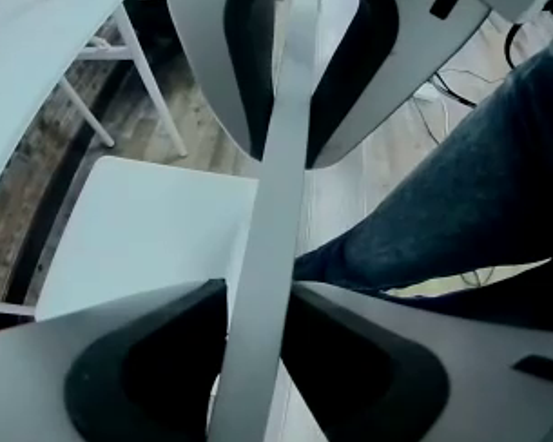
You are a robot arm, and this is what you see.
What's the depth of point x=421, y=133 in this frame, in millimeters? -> It's roughly 1107 millimeters from the lens.
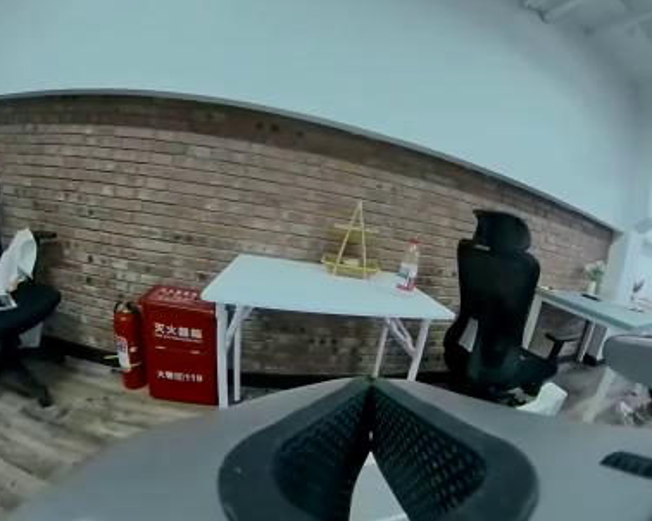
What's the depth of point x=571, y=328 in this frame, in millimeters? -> It's roughly 1768 millimeters from the lens.
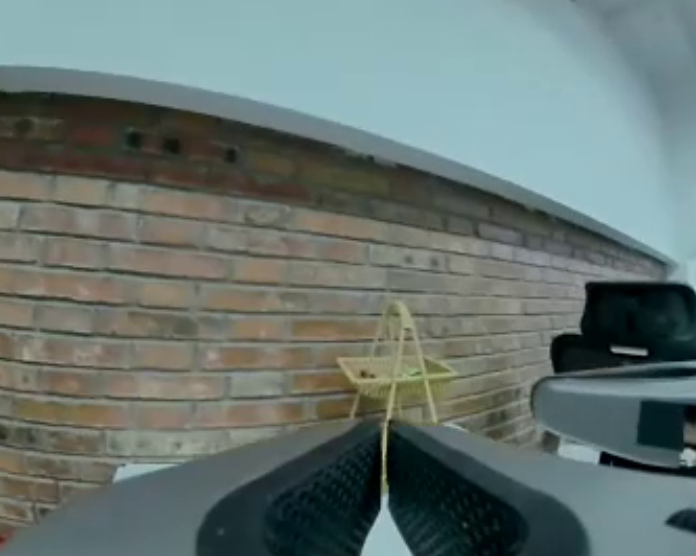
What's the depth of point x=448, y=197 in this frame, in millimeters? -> It's roughly 830 millimeters from the lens.
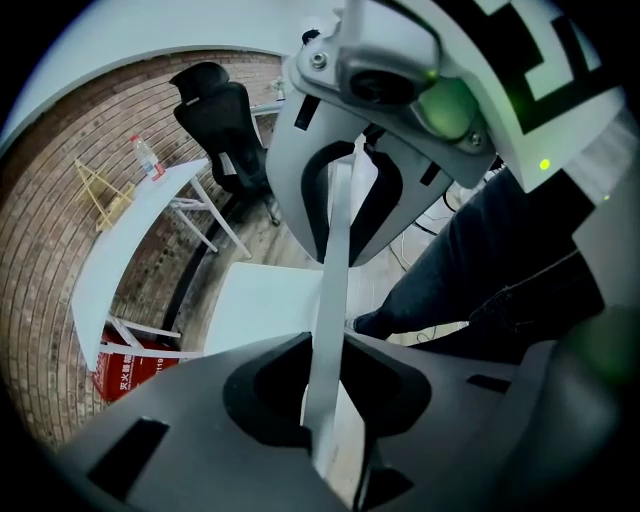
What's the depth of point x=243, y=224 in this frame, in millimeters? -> It's roughly 1244 millimeters from the lens.
